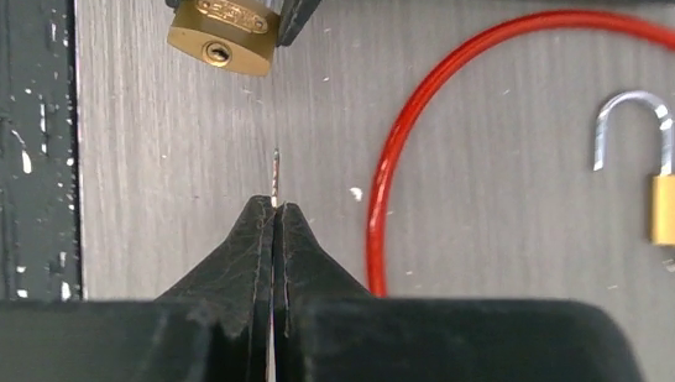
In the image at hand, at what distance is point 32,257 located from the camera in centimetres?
34.7

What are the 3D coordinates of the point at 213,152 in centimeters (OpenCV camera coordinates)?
(-8.7, -2.7, 36.4)

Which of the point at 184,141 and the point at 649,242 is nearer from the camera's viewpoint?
the point at 184,141

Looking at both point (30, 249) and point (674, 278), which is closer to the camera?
point (30, 249)

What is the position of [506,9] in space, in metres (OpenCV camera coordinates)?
(0.121, -0.132, 0.392)

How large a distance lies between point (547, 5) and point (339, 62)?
158 mm

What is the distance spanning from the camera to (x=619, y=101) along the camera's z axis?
0.41 meters

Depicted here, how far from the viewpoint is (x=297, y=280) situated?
90 millimetres

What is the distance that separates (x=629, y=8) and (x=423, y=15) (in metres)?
0.16

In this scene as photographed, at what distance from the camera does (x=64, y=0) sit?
34.1 centimetres

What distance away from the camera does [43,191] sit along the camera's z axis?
346 millimetres

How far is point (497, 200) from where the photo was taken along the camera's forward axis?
39.9 centimetres

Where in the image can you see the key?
(275, 177)

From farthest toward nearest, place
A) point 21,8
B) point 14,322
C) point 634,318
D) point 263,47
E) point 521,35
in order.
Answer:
point 634,318
point 521,35
point 21,8
point 263,47
point 14,322

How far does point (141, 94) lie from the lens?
0.35m

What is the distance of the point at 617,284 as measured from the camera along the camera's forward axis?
1.370ft

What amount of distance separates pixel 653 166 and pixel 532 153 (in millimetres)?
94

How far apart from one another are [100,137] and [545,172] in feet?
1.04
